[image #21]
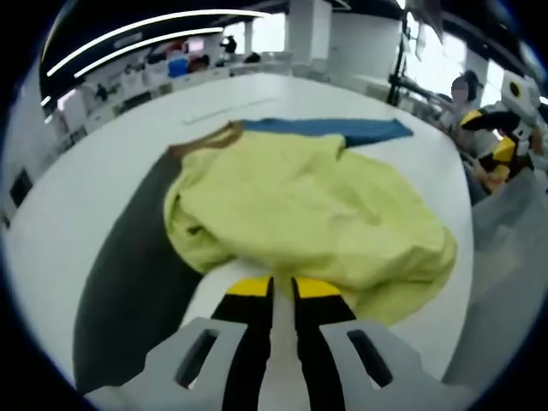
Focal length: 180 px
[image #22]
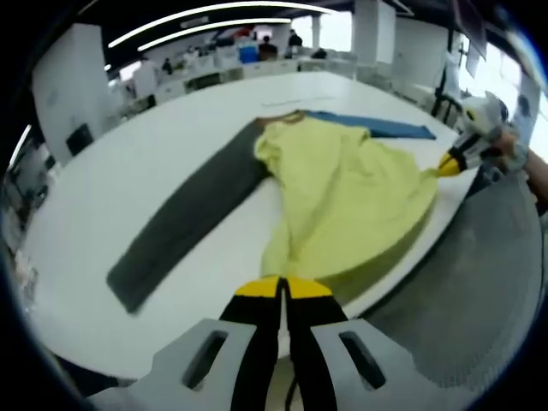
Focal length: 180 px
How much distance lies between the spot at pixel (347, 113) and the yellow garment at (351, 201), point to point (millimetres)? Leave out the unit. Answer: 365
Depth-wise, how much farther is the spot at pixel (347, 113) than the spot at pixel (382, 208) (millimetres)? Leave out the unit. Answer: 250
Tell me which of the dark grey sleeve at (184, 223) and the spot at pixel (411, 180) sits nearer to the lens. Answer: dark grey sleeve at (184, 223)
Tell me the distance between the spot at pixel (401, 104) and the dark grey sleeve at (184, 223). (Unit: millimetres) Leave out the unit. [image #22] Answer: 946
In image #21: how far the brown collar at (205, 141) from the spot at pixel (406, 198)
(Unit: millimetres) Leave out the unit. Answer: 302
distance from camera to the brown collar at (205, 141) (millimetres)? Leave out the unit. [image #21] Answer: 264
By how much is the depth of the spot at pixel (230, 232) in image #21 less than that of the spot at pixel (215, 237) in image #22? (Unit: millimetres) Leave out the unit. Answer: 91
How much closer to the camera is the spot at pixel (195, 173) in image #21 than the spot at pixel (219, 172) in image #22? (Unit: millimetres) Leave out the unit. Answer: 98
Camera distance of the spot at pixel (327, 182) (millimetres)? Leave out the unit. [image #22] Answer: 260
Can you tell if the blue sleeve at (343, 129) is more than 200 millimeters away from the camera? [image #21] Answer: yes
